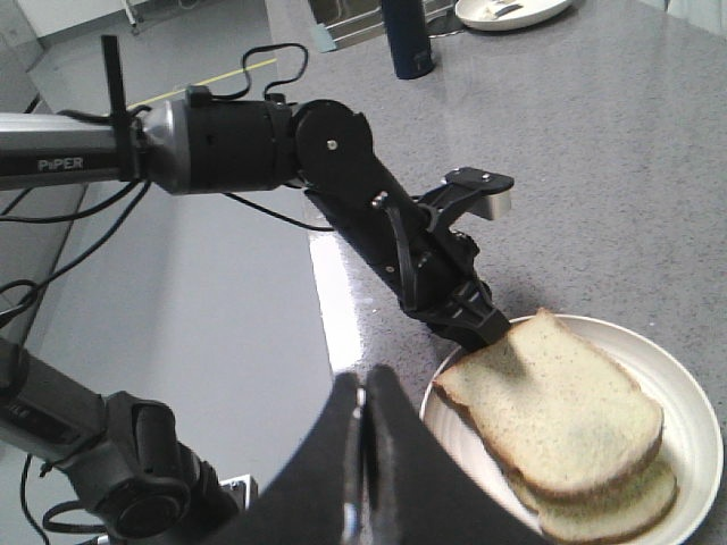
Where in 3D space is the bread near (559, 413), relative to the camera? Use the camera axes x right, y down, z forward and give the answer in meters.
[0.132, 0.102, 0.371]

